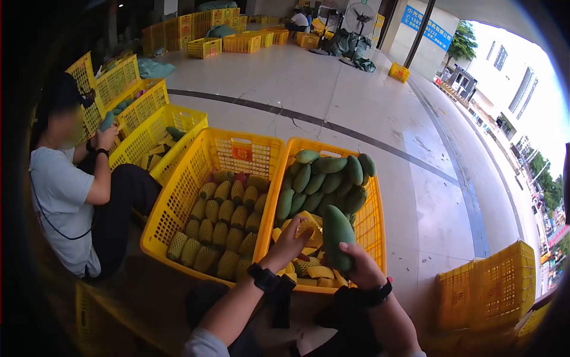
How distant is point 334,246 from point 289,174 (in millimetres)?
545

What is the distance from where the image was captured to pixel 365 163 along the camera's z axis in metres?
0.735

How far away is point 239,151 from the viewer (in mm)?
840

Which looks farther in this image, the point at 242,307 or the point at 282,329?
the point at 282,329

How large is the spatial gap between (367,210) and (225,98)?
149.8cm

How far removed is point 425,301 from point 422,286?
101 mm

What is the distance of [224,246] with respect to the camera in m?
0.692

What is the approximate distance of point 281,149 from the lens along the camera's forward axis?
0.746 m

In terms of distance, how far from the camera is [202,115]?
2.598ft

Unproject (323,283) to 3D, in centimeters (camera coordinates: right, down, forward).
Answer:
(9.4, 38.5, 62.2)

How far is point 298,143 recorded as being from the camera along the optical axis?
2.621 ft

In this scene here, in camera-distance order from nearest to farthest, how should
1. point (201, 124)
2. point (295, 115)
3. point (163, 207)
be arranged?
point (163, 207) → point (201, 124) → point (295, 115)

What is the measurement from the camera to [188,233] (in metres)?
0.664

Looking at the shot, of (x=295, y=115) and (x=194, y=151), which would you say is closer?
(x=194, y=151)

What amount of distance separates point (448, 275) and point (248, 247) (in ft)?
3.613

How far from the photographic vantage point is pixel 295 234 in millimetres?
350

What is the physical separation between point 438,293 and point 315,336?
74.2 centimetres

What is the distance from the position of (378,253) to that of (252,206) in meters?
0.572

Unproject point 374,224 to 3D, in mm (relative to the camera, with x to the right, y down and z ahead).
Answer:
(290, 158, 648)

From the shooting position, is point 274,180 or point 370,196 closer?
point 274,180

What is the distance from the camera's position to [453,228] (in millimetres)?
992

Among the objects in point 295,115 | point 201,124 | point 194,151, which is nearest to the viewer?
point 194,151

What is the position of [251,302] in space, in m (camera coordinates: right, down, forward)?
(-0.080, 0.198, 0.251)
